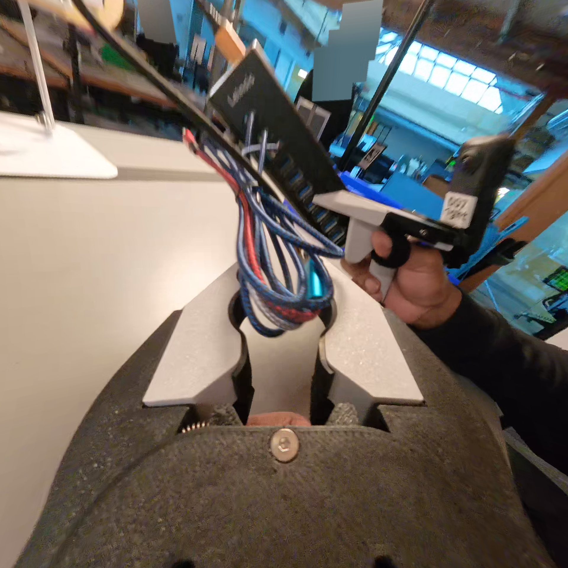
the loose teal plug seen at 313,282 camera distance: 100 mm
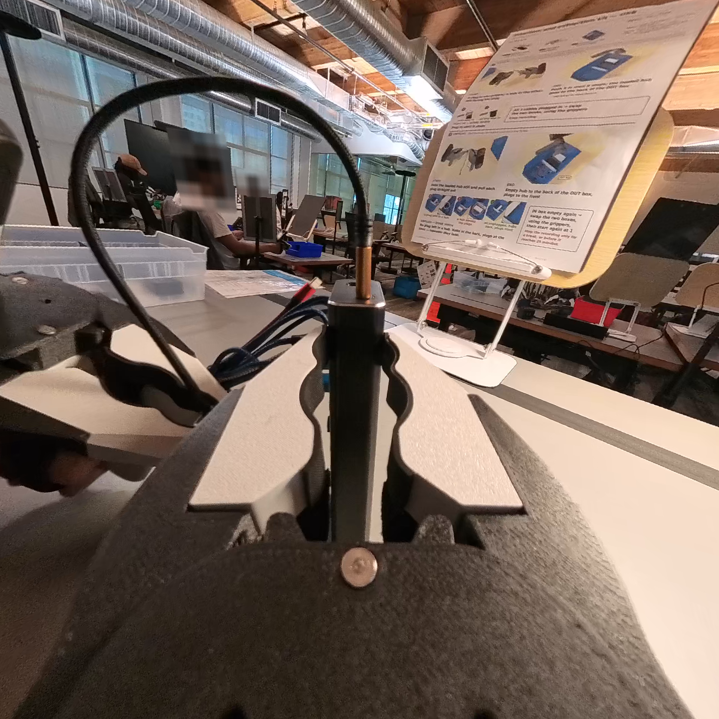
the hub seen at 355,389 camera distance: 138 mm
